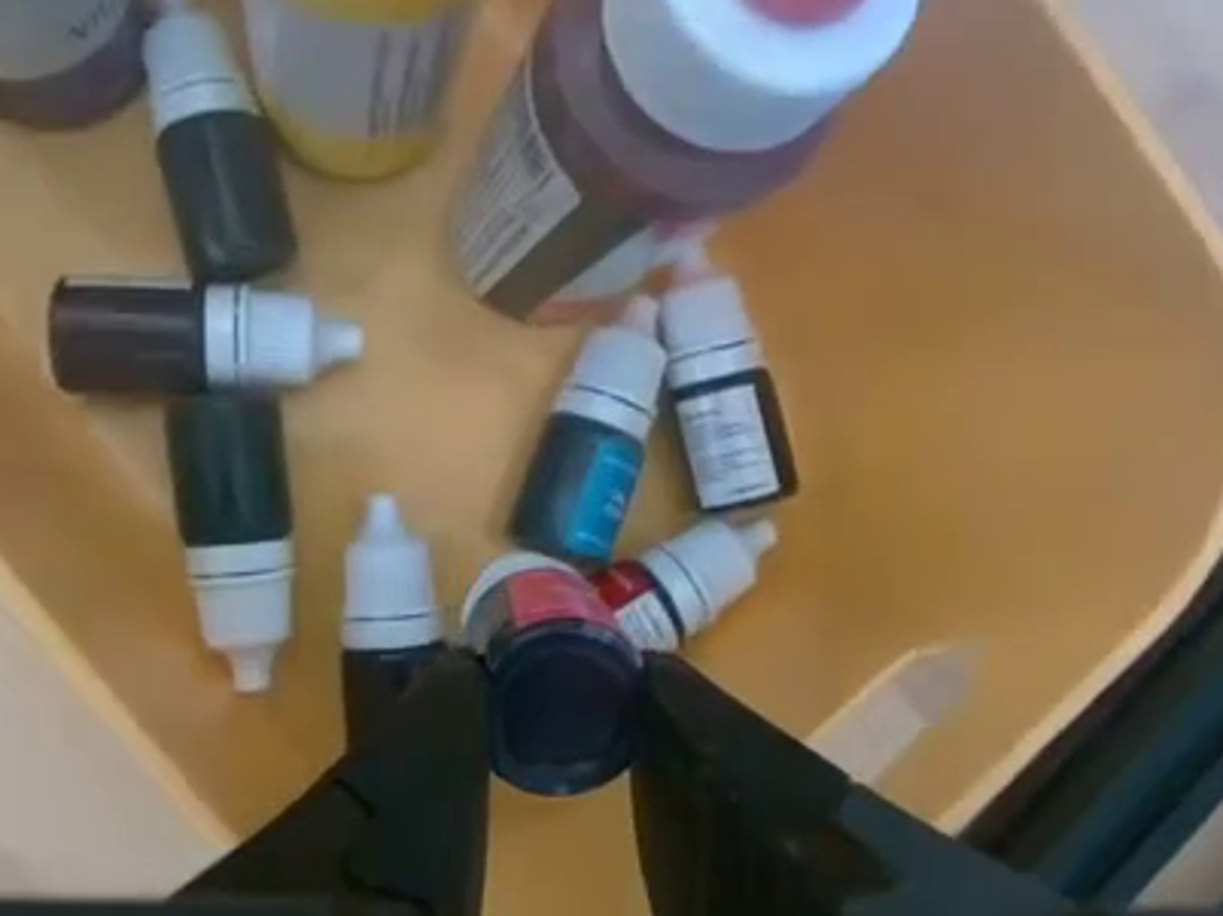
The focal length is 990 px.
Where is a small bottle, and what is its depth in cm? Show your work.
Position in the image: (582, 476)
Edge pixels: (555, 411), (643, 443)
Apparent size = sqrt((643 - 555)^2 + (443 - 411)^2) = 94 px
Physical size ≈ 1.6 cm
Depth = focal length * physical size / apparent size = 990 * 1.6 / 94 = 16.9 cm
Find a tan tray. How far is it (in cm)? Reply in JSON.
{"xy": [1002, 293], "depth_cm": 14.0}
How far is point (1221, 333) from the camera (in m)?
0.117
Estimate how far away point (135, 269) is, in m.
0.172
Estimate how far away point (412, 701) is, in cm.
8.4
